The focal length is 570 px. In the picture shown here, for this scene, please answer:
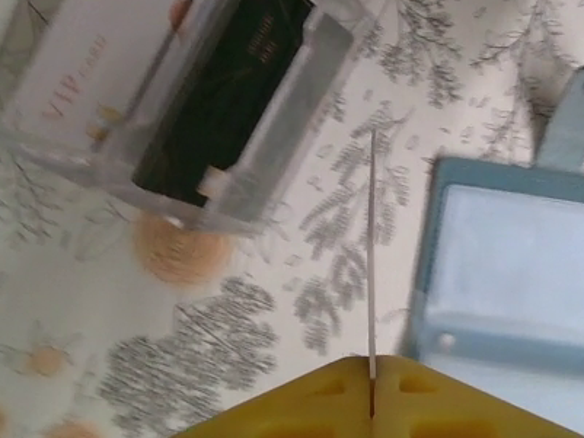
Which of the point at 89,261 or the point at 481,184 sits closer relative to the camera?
the point at 481,184

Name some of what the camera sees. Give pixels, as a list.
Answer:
- clear plastic tray (305, 104)

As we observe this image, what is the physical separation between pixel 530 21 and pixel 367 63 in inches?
2.81

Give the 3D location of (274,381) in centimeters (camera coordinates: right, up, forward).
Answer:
(-0.7, -7.0, 25.2)

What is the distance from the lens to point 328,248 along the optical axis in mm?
242

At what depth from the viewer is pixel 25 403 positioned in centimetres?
26.0

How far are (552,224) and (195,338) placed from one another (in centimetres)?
15.8

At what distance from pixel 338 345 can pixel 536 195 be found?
105 millimetres

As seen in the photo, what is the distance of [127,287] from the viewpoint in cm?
25.0

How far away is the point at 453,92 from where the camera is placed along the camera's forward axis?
229 mm

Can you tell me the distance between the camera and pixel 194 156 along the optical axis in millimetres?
201

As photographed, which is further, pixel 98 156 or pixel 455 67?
pixel 455 67

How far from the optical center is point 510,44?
0.225 metres

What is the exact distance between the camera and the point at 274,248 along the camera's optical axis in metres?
0.244

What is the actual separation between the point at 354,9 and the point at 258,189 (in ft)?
0.262

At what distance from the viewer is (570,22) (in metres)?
0.222

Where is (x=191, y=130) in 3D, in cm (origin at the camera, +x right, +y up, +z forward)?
(-3.4, 3.0, 19.6)

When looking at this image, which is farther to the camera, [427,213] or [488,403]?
[427,213]
